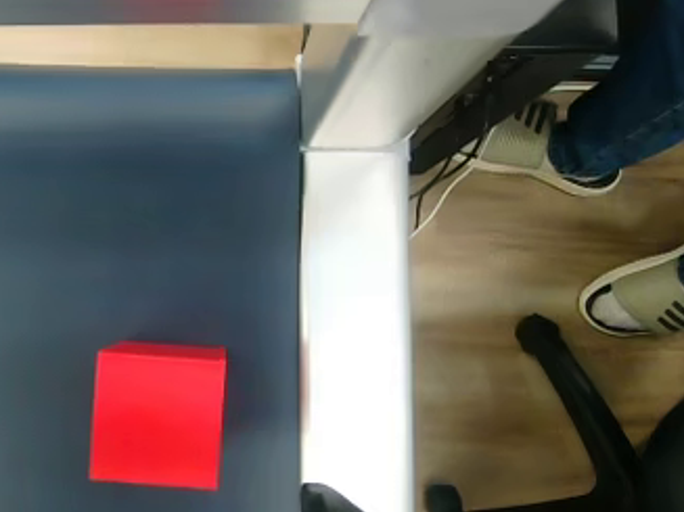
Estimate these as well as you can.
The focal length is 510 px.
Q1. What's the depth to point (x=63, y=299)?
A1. 14.8 centimeters

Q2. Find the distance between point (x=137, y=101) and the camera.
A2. 15.5 centimeters

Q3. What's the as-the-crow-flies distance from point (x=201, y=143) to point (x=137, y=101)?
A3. 2.4 centimeters

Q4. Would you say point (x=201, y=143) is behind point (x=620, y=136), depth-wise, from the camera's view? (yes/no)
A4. no

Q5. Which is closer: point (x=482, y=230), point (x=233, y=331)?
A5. point (x=233, y=331)

